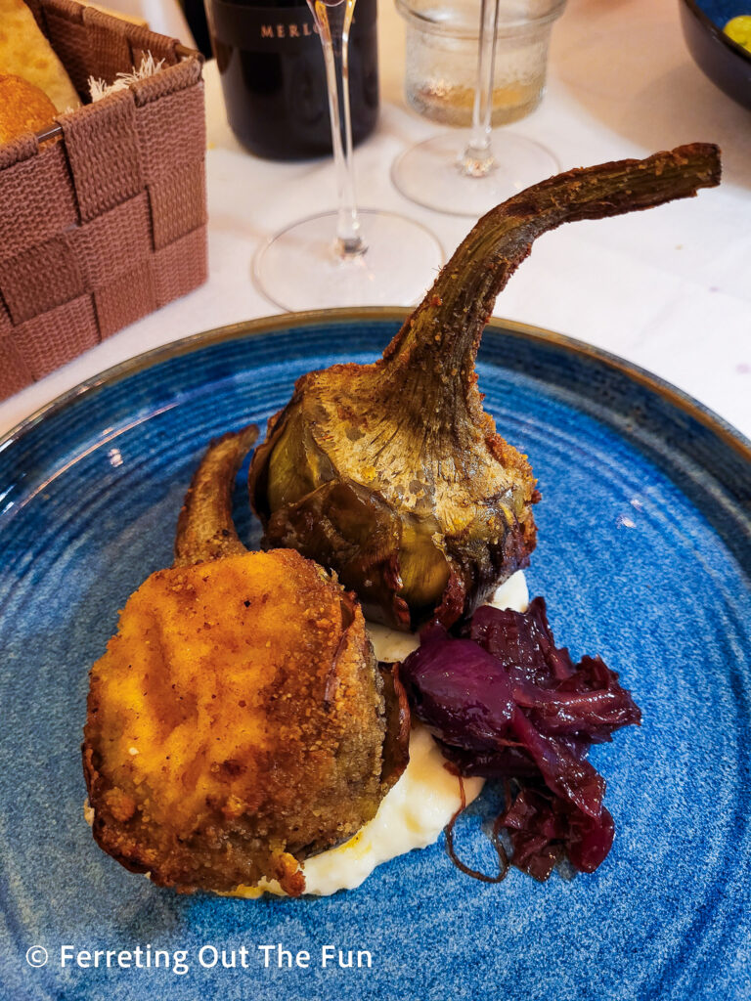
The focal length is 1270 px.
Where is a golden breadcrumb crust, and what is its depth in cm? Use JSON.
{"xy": [236, 723], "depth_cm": 26.7}
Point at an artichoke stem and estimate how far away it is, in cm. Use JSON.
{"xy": [504, 251], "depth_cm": 28.3}
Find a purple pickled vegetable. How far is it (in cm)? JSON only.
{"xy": [525, 727], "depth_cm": 29.0}
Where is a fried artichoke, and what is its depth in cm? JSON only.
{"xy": [429, 423], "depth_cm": 29.5}
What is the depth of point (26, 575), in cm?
32.5
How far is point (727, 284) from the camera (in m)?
0.429
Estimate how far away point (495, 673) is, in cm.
29.7
